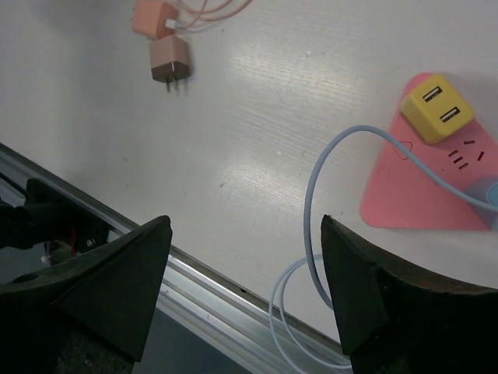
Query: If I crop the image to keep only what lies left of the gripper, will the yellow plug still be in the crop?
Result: No
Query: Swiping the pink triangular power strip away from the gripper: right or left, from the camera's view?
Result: Right
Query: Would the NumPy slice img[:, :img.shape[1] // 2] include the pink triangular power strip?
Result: No
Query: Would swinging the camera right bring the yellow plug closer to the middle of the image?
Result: Yes
